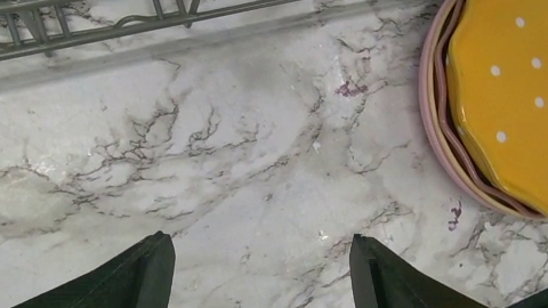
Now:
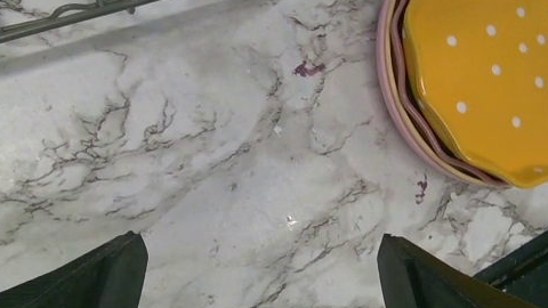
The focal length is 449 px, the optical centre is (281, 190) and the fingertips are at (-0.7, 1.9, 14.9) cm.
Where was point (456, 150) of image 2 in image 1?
[493, 178]
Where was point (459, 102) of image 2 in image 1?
[499, 131]
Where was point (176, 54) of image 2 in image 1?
[225, 66]
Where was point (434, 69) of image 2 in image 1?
[476, 96]
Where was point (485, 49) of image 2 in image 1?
[529, 81]
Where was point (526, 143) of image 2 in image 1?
out of view
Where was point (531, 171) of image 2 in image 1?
out of view
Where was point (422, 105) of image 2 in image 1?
[461, 132]
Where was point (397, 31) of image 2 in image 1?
[441, 58]
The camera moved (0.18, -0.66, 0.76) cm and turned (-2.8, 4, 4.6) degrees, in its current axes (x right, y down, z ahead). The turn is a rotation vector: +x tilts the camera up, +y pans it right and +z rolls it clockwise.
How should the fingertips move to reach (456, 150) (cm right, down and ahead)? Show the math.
Match in image 1: (493, 178)
Lens distortion: small
Without the rotation = (493, 178) rotated by (2.8, -4, -4.6) degrees = (454, 141)
Shift in y = 141 − 150 = -9 px, too small to triangulate
Depth by eye ≈ 29.2 cm
Right of the camera = (x − centre x) × depth / focal length = (456 − 281) × 29.2 / 449 = 11.4 cm
Down from the camera = (y − centre y) × depth / focal length = (150 − 190) × 29.2 / 449 = -2.6 cm
Offset = (right, down, depth) − fingertips = (11.4, -2.6, 29.2) − (-0.7, 1.9, 14.9) = (12.1, -4.5, 14.3) cm
Between the fingers? no
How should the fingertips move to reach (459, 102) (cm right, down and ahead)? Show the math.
Match in image 1: (499, 131)
Lens distortion: small
Without the rotation = (499, 131) rotated by (2.8, -4, -4.6) degrees = (457, 95)
Shift in y = 95 − 102 = -7 px, too small to triangulate
Depth by eye ≈ 31.1 cm
Right of the camera = (x − centre x) × depth / focal length = (459 − 281) × 31.1 / 449 = 12.3 cm
Down from the camera = (y − centre y) × depth / focal length = (102 − 190) × 31.1 / 449 = -6.1 cm
Offset = (right, down, depth) − fingertips = (12.3, -6.1, 31.1) − (-0.7, 1.9, 14.9) = (13.0, -8.0, 16.2) cm
Between the fingers? no
